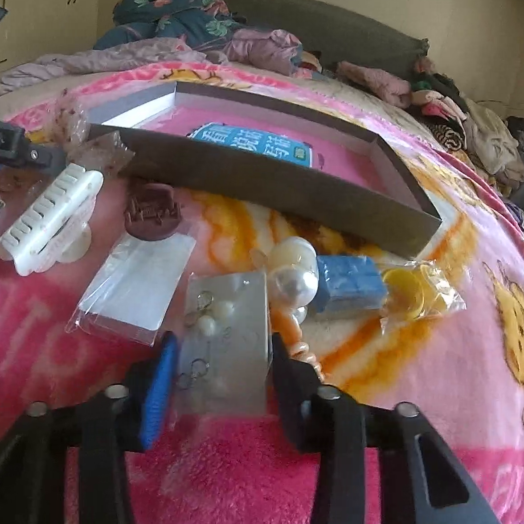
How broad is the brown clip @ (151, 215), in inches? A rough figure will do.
1

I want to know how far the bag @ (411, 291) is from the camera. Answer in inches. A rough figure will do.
6

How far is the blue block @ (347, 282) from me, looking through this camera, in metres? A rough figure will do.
0.14

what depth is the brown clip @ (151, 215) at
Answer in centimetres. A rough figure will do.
13

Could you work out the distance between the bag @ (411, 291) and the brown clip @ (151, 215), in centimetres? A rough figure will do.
17

